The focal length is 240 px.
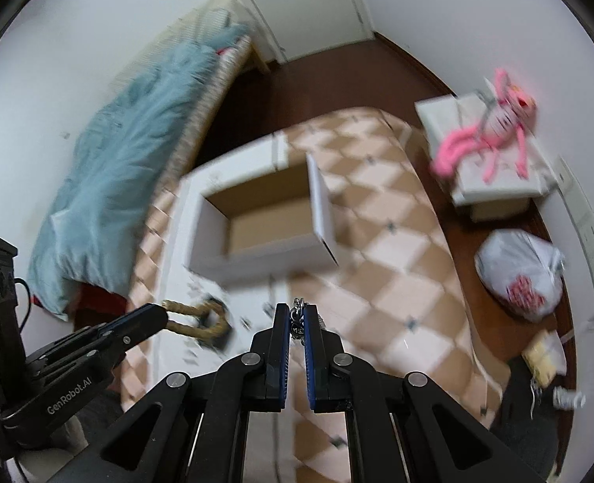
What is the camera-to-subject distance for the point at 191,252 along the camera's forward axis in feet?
0.99

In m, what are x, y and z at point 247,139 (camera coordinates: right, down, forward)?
(-0.289, -0.602, 1.321)

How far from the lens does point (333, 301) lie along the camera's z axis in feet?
0.88

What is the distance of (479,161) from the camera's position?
52.5 centimetres

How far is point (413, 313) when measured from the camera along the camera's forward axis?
22.4 centimetres

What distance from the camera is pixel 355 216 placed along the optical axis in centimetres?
30.7

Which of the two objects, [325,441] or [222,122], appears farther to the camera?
[222,122]

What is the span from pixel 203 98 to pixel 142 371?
98.7cm

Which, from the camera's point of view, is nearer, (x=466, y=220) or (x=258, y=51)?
(x=466, y=220)

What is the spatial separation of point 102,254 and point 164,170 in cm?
32.0

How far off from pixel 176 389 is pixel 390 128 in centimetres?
48.3

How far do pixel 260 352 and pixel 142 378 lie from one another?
40.0 centimetres

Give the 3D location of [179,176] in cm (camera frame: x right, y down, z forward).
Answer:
(-35.4, -19.9, 65.6)

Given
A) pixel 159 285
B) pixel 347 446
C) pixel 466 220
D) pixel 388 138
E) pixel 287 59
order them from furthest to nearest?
pixel 287 59 → pixel 466 220 → pixel 159 285 → pixel 388 138 → pixel 347 446

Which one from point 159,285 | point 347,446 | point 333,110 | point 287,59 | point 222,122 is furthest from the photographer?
point 287,59

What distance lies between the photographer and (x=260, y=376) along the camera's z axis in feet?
0.24

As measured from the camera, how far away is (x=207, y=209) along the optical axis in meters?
0.35

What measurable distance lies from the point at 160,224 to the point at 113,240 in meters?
0.12

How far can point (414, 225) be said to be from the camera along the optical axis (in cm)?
26.8

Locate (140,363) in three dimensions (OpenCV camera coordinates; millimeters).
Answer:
(-286, 219, 331)

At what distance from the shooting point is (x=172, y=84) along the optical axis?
0.74 m

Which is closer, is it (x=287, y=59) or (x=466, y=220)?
(x=466, y=220)

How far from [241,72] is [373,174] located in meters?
2.26
